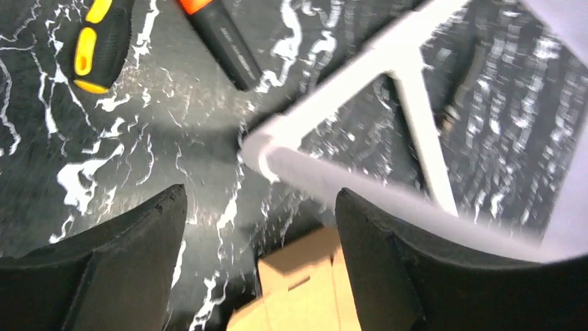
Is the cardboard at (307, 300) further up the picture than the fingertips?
No.

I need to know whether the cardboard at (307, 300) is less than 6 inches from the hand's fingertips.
No.

